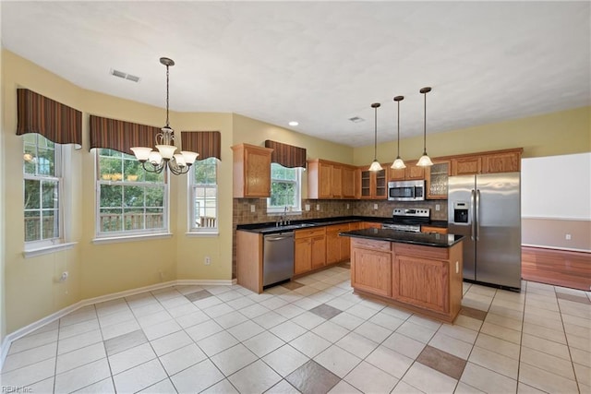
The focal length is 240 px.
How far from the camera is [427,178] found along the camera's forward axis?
5.04 meters

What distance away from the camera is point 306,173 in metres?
5.38

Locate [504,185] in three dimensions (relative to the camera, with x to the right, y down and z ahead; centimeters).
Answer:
(333, -18, 383)

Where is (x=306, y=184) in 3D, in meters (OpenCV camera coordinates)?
(0.24, -0.29, 5.37)

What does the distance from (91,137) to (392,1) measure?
147 inches

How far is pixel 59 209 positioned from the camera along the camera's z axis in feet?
9.75

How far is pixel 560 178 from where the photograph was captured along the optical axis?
262 inches

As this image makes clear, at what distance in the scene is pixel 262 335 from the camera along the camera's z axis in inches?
99.3

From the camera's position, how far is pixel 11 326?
2.40m

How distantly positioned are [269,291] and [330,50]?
3.30m

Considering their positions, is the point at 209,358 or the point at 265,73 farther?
the point at 265,73

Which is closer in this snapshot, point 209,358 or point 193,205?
point 209,358

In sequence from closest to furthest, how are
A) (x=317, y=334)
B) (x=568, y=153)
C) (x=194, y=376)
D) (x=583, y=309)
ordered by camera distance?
(x=194, y=376) < (x=317, y=334) < (x=583, y=309) < (x=568, y=153)

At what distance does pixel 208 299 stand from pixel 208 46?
310cm

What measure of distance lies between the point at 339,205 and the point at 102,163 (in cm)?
485

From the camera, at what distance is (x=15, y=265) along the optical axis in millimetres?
2451

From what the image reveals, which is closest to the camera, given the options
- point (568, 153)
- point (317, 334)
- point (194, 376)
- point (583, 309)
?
point (194, 376)

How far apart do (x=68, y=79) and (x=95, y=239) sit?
2.01 metres

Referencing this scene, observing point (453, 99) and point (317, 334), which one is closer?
point (317, 334)

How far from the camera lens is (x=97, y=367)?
2.03 metres

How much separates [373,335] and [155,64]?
3689 millimetres

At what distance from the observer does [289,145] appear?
16.1 ft

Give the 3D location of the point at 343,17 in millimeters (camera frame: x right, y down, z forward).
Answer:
(378, -1403, 1878)
